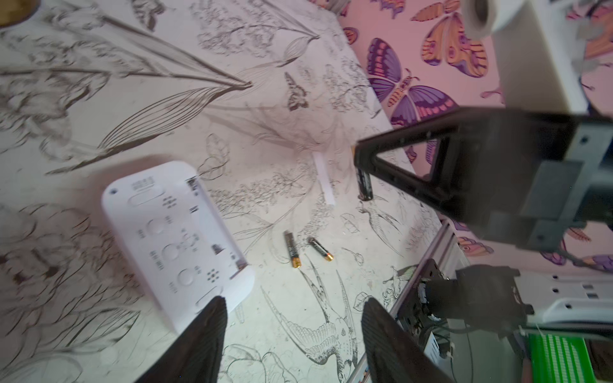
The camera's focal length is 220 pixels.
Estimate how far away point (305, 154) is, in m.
0.382
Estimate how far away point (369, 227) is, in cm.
42.0
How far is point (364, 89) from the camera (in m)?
0.633
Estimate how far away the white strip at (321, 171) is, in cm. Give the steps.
Actual size ≈ 9.6 cm
Edge pixels: (317, 152), (329, 204)
Size in the image = sqrt((329 - 317)^2 + (204 - 152)^2) = 53 px
Depth = focal length * actual size / size in the image = 220 * 9.6 / 53 = 39.8 cm
